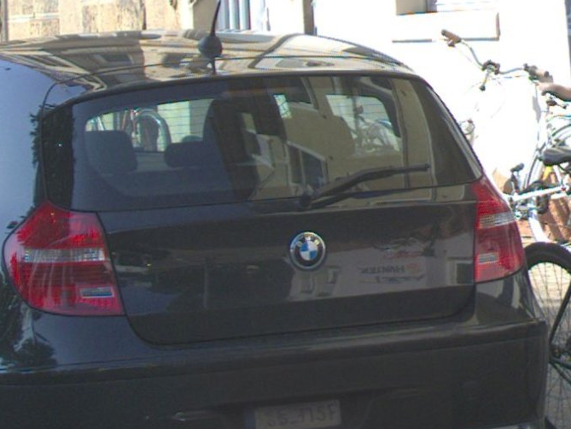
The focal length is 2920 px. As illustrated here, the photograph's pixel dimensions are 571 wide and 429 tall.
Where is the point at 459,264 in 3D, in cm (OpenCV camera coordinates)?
(47, 13, 785)

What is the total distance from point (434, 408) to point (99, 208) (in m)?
1.00

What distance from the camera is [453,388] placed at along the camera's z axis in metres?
7.61

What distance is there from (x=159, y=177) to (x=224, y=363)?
804 mm

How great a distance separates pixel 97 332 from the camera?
750cm

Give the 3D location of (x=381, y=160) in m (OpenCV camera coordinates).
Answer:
(0.26, -0.14, 7.87)

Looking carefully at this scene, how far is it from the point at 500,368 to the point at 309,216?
2.21 ft

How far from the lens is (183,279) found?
7.46 meters

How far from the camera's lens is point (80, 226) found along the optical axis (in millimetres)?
7483

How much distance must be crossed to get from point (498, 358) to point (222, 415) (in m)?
0.75

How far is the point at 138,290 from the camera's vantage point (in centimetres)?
745

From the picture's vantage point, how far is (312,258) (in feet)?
24.0

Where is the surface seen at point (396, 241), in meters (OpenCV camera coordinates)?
(0.29, 0.07, 7.63)

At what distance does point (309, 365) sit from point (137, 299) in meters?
0.48

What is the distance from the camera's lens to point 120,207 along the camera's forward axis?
7.48 meters

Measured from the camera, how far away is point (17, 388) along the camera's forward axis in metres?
7.49

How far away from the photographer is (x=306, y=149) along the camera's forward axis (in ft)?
26.9

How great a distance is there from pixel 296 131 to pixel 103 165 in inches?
56.1
